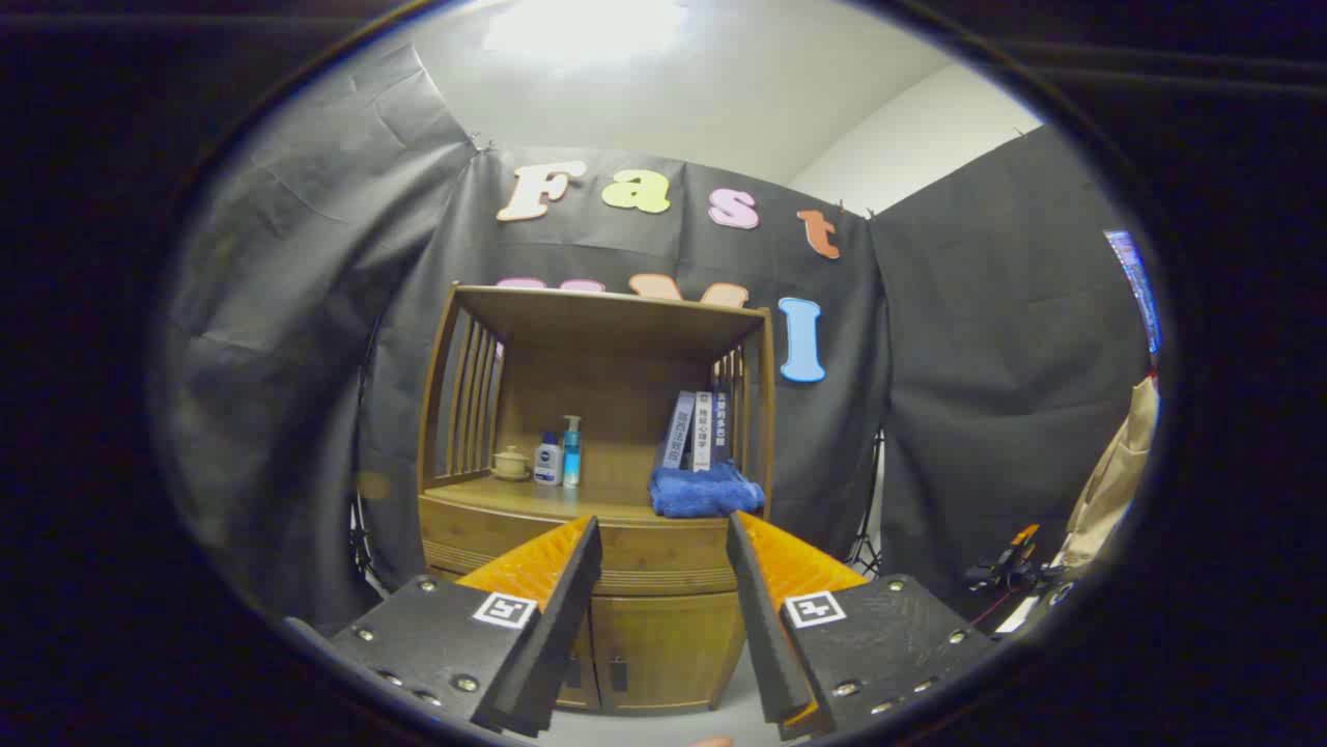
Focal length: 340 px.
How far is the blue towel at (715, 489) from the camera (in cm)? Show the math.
True span ≈ 16.7 cm
Edge pixels: (651, 494), (759, 486)
Apparent span = √((759 − 651)² + (494 − 486)²) = 108 px
Distance = focal length × true span / apparent span = 340 × 16.7 / 108 = 52.6 cm
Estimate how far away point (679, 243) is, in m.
1.003
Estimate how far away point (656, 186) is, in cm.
103.4
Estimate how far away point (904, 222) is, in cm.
98.8
